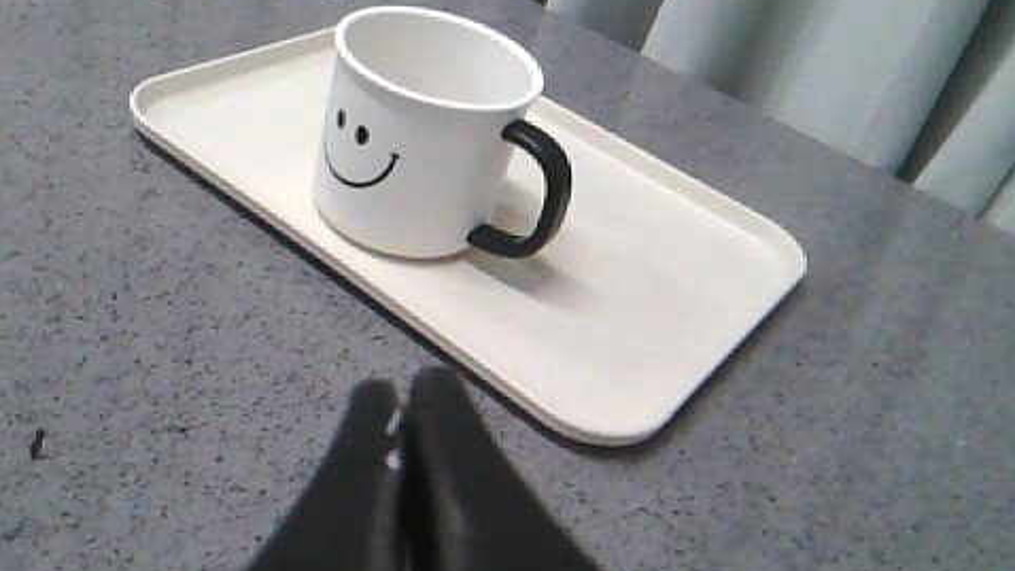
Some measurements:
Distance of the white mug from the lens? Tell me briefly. Along the camera's viewing axis, the white mug is 16.8 inches out.
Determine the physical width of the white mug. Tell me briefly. The physical width of the white mug comes out to 4.1 inches.
